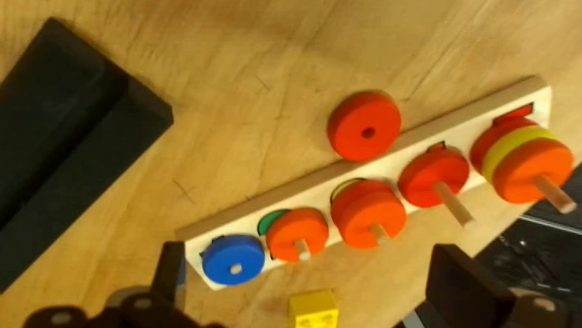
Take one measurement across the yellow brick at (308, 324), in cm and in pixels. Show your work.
Physical span ≈ 3.4 cm
Edges: (290, 325), (336, 323)
Span in pixels = sqrt((336 - 290)^2 + (325 - 323)^2) = 46 px
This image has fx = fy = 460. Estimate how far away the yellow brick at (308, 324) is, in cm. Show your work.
Distance = focal length * physical span / span in pixels = 460 * 3.4 / 46 = 34.0 cm
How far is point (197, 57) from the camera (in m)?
0.20
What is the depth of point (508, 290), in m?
0.13
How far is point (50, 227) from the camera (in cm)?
23.6
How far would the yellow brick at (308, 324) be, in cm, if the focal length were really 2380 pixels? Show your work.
Distance = focal length * physical span / span in pixels = 2380 * 3.4 / 46 = 175.9 cm
